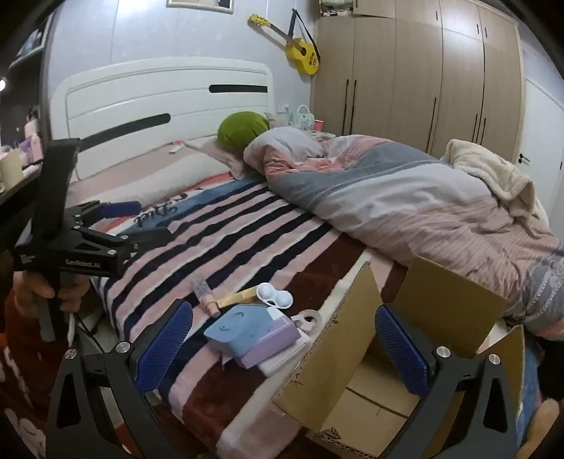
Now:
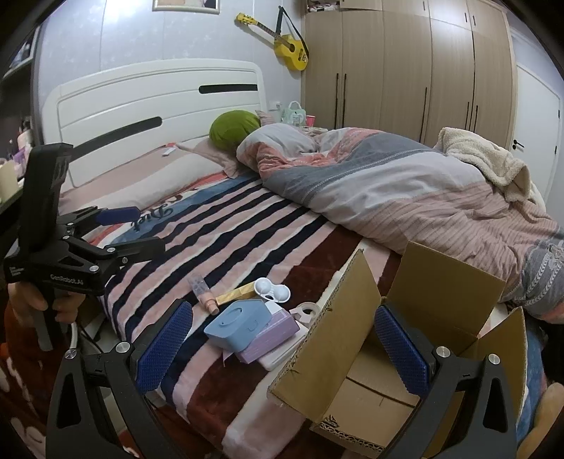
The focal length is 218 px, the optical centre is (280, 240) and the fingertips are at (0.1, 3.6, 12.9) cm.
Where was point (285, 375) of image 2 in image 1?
[288, 386]
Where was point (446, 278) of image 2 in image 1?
[451, 293]
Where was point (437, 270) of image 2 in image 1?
[443, 286]
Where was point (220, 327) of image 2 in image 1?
[221, 330]
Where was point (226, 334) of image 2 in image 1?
[227, 339]
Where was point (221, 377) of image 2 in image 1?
[219, 380]
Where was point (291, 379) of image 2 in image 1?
[294, 390]
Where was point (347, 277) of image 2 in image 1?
[353, 289]
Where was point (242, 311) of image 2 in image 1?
[244, 316]
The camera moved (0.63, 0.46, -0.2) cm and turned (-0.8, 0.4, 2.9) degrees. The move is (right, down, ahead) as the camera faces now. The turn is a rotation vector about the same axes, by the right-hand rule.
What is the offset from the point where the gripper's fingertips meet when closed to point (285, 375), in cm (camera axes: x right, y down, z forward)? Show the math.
In image 1: (288, 386)
Lens distortion: too large to triangulate
Depth ≈ 11.5 cm
Right of the camera ≈ 0.3 cm
Down from the camera ≈ 8.3 cm
From the fingertips = (right, down, depth) - fingertips = (0.3, 8.3, 11.5) - (0.1, 3.6, 12.9) = (0.2, 4.7, -1.4) cm
Between the fingers? no
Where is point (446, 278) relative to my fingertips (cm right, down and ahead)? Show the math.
In image 1: (451, 293)
Lens distortion: too large to triangulate
Depth ≈ 17.2 cm
Right of the camera ≈ 16.9 cm
Down from the camera ≈ 3.8 cm
From the fingertips = (right, down, depth) - fingertips = (16.9, 3.8, 17.2) - (0.1, 3.6, 12.9) = (16.8, 0.2, 4.3) cm
Between the fingers? no
